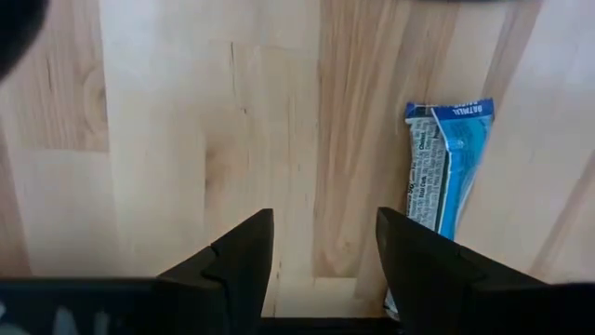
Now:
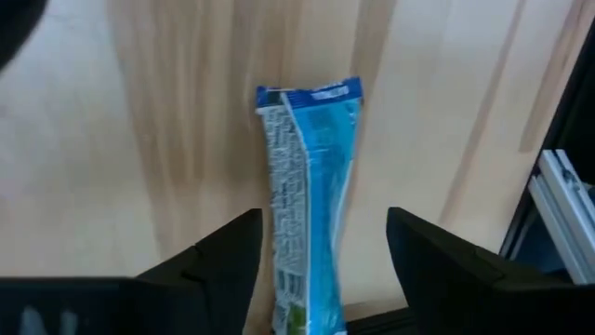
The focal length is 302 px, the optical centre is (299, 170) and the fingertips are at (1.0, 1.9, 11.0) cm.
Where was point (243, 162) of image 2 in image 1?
[386, 159]
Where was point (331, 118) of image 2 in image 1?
[468, 129]
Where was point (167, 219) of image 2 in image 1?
[325, 197]
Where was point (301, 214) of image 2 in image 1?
[435, 202]
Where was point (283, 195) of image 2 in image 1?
[421, 186]
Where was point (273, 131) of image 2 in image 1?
[419, 136]
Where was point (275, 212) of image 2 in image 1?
[411, 200]
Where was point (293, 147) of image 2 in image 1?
[435, 149]
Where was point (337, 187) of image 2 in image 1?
[467, 184]
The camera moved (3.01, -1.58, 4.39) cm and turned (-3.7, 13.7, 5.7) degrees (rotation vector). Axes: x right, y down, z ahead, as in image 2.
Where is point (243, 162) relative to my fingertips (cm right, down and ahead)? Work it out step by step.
Match in image 1: (386, 159)
Lens distortion: small
Without the rotation = (386, 159) rotated by (3.7, -13.7, -5.7) degrees = (309, 135)
Disparity in x = 309 - 243 = 66 px
Pixels from centre = 309 - 299 = 10 px
Depth = (focal length × move right - pixels from centre × move ahead) / disparity = (302 × 3.01 - 10 × 4.39) / 66 = (909.02 - 43.9) / 66 = 865.12 / 66 = 13.1 cm
Right of the camera = (x - centre x) × depth / focal length = (243 - 299) × 13.1 / 302 = -2.4 cm
Down from the camera = (y - centre y) × depth / focal length = (162 - 170) × 13.1 / 302 = -0.3 cm
From the fingertips = (right, down, depth) - fingertips = (-2.4, -0.3, 13.1) - (1.0, 1.9, 11.0) = (-3.4, -2.2, 2.1) cm
Between the fingers? no
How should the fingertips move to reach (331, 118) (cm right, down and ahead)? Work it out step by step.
Match in image 1: (468, 129)
Lens distortion: small
Without the rotation = (468, 129) rotated by (3.7, -13.7, -5.7) degrees = (379, 102)
Disparity in x = 379 - 331 = 48 px
Pixels from centre = 379 - 299 = 80 px
Depth = (focal length × move right - pixels from centre × move ahead) / disparity = (302 × 3.01 - 80 × 4.39) / 48 = (909.02 - 351.2) / 48 = 557.82 / 48 = 11.6 cm
Right of the camera = (x - centre x) × depth / focal length = (331 - 299) × 11.6 / 302 = 1.2 cm
Down from the camera = (y - centre y) × depth / focal length = (118 - 170) × 11.6 / 302 = -2.0 cm
From the fingertips = (right, down, depth) - fingertips = (1.2, -2.0, 11.6) - (1.0, 1.9, 11.0) = (0.2, -3.9, 0.6) cm
Between the fingers? no
